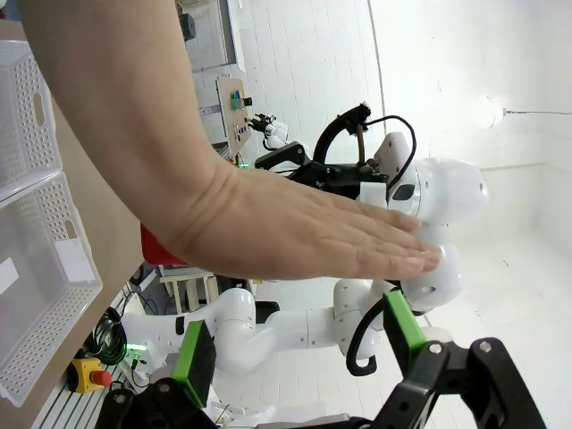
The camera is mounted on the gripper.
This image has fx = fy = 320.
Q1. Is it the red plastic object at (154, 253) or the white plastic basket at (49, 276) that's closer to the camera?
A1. red plastic object

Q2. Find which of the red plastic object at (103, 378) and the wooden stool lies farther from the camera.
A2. wooden stool

